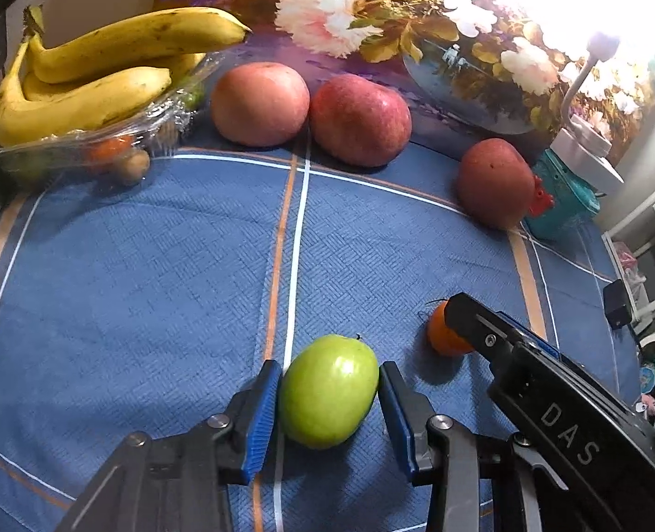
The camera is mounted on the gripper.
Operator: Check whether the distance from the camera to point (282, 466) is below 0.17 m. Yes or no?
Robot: yes
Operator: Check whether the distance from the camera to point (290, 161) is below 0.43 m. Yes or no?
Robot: yes
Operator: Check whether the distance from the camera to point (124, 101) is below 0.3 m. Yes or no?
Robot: yes
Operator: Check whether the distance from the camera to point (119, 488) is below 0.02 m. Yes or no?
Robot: no
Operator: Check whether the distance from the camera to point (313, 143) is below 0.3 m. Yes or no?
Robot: yes
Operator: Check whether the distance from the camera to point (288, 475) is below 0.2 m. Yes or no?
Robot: yes
